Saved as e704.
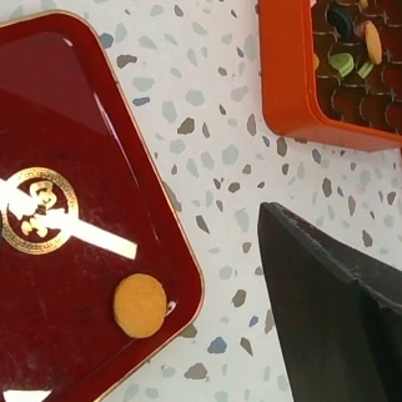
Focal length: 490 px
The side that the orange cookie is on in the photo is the left.
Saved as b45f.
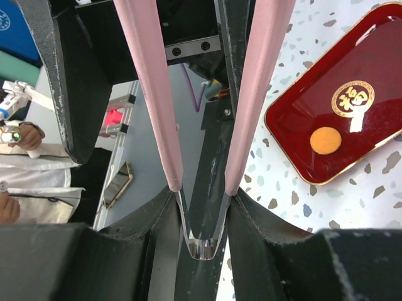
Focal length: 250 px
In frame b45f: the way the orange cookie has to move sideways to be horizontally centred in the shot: left.
